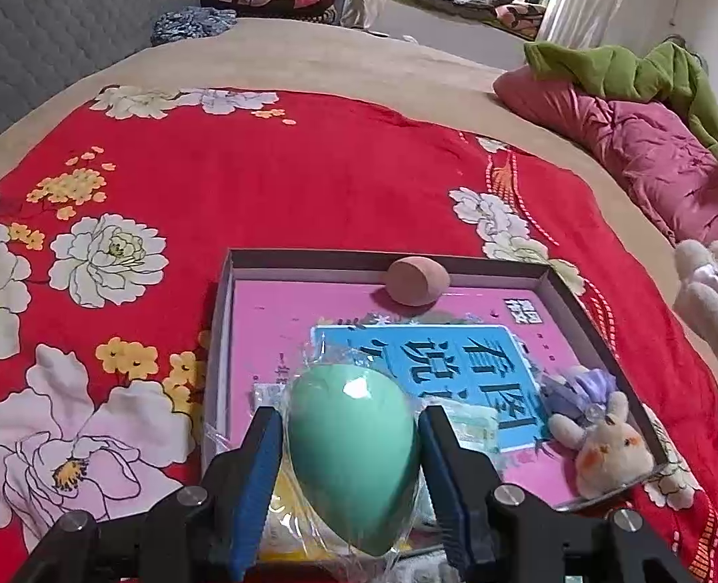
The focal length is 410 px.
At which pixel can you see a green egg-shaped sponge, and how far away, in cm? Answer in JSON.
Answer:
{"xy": [354, 456], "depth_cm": 10.0}

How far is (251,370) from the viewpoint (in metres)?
0.254

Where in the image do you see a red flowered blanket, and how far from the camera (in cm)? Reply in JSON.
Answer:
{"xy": [257, 179], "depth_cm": 41.2}

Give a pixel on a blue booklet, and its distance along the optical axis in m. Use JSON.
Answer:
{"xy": [444, 372], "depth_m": 0.283}

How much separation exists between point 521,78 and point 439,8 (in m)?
1.896

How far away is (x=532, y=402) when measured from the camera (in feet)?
0.908

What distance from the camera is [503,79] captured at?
0.987m

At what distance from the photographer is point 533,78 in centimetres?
91.4

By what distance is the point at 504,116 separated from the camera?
2.979 ft

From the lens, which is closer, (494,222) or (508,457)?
(508,457)

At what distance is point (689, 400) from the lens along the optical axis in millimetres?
319

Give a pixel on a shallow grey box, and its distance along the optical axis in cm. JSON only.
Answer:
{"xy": [382, 261], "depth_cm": 33.3}

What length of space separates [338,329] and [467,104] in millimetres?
808

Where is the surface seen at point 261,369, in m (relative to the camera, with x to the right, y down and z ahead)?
(-0.063, 0.050, 0.257)

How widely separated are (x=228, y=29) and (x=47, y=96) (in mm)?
791

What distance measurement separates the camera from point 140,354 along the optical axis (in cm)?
23.2

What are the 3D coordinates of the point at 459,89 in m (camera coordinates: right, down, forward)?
(0.276, -0.556, 1.004)

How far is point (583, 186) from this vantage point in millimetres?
616

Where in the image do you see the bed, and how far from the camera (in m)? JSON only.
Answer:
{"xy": [357, 66], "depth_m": 0.937}

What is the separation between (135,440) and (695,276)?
0.945ft

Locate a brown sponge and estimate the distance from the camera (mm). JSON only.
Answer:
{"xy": [419, 280], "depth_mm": 309}

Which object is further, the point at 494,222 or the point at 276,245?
the point at 494,222

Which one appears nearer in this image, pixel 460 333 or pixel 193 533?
pixel 193 533
